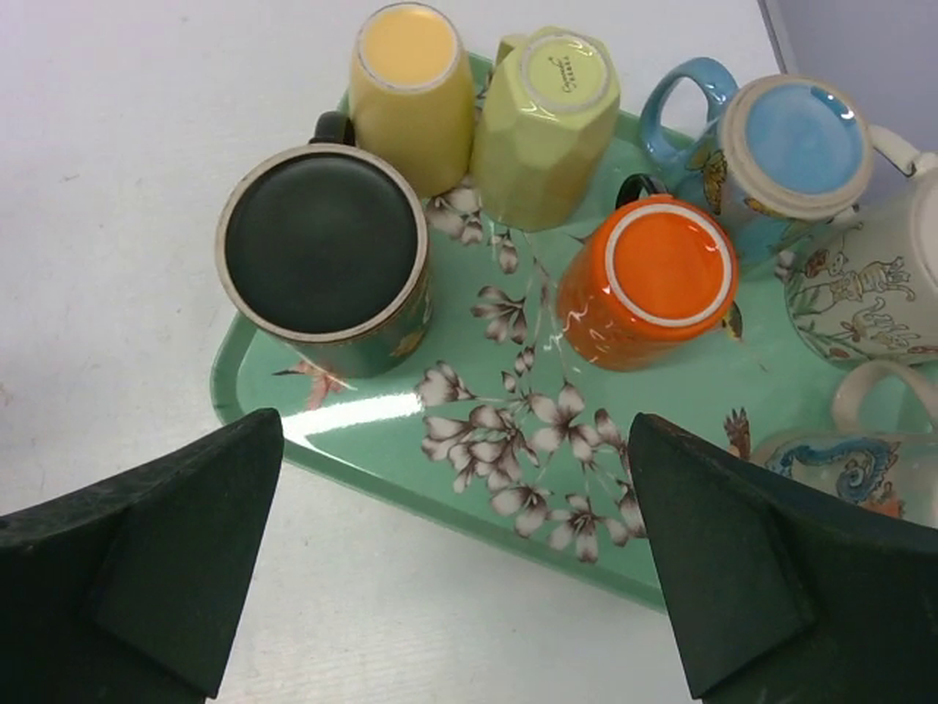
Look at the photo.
From the camera's view, which way should the yellow cup be slid if it is meant to get closer to the orange mug at <650, 282> sideways: right or left?
A) left
B) right
B

Dragging the mouse pointer from the orange mug at <650, 282> to the yellow cup in this image, which way would it move, right or left?
A) left
B) right
A

Scanning this image left to right, as in English, would you reach the dark mug at <320, 242> after or before the centre?
A) after
B) before
B

If this photo were flipped upside down, would the dark mug at <320, 242> appear above the yellow cup?
A) yes
B) no
A

Does a rightward nudge carry the dark mug at <320, 242> toward the centre or away from the centre of the image?
A) away from the centre
B) toward the centre
B

